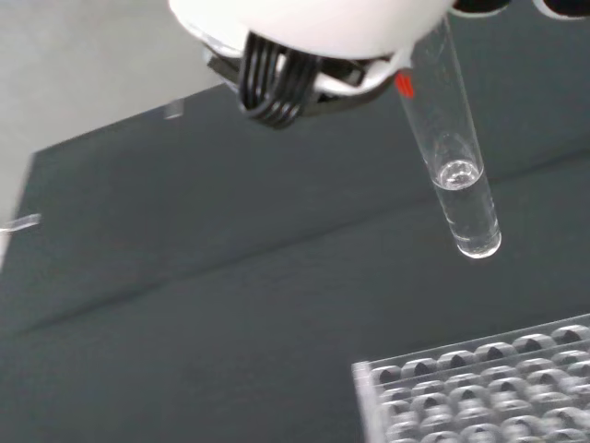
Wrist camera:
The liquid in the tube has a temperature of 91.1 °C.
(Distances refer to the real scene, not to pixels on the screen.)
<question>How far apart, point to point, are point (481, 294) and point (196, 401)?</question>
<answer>10.3 inches</answer>
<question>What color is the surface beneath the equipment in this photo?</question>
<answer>Dark gray</answer>
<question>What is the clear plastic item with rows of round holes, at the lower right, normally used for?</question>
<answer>Holding tubes upright</answer>
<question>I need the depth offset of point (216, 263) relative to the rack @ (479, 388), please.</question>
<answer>7.3 inches</answer>
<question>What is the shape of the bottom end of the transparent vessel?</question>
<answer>It is rounded.</answer>
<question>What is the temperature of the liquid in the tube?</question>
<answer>The liquid's temperature is 91.1 °C.</answer>
